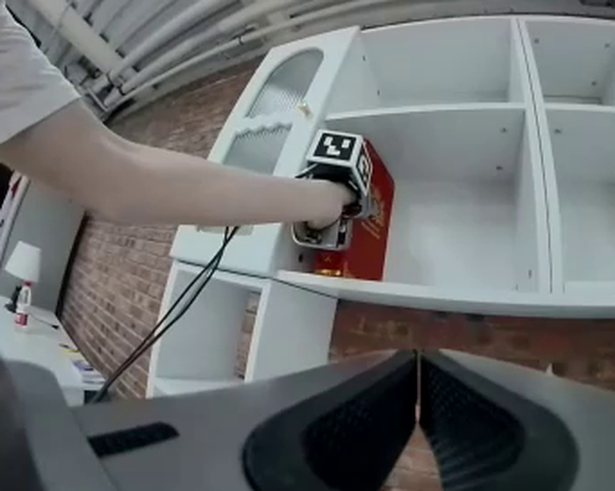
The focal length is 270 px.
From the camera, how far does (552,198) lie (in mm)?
248

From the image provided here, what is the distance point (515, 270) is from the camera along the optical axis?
0.419 m

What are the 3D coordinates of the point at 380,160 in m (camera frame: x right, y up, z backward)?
(0.153, 0.188, -0.569)

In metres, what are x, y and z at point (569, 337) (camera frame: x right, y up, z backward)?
(0.508, -0.211, -0.370)

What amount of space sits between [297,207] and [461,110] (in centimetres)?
31.7

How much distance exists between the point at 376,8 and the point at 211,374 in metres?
1.552

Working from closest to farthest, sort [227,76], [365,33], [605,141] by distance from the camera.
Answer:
[605,141], [365,33], [227,76]

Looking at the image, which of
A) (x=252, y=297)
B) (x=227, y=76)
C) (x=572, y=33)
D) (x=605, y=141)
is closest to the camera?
(x=605, y=141)

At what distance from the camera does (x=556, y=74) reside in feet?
1.324

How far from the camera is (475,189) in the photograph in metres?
0.527

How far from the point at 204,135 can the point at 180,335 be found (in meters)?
1.175

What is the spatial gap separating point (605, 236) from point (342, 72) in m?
0.695

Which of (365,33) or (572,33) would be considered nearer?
(572,33)

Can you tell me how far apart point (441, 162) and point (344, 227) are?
29.5 centimetres

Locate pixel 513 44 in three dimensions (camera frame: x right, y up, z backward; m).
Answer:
(0.406, 0.448, -0.376)

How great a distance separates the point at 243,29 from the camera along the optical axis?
4.712 feet

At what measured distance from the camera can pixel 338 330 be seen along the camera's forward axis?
2.207 feet

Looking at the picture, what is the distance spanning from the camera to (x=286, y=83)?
0.637 metres

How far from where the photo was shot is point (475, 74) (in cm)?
53.5

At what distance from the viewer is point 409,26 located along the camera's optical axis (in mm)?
507

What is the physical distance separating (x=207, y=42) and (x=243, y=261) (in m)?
1.779

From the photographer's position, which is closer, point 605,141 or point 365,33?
point 605,141

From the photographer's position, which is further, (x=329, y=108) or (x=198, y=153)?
(x=198, y=153)
